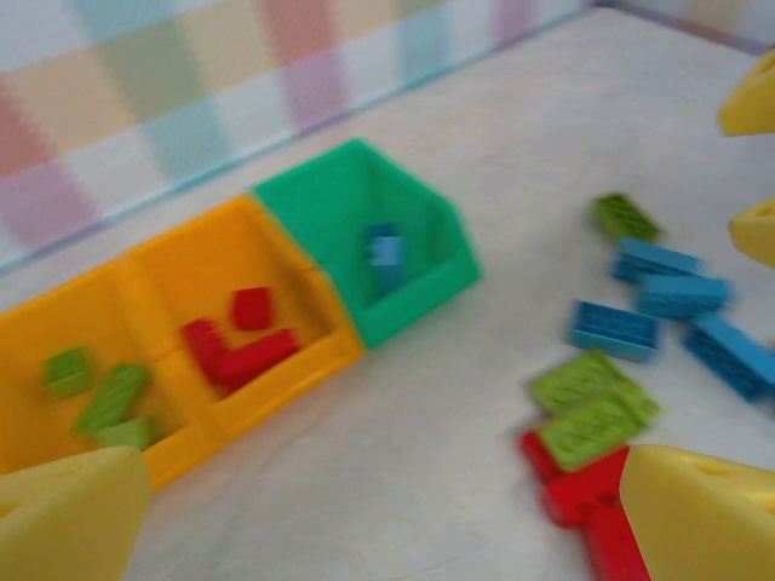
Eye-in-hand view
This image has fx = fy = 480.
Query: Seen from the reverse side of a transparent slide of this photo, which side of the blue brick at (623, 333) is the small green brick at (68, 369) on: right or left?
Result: Right.
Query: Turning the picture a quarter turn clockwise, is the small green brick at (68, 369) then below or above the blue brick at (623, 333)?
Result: Above.
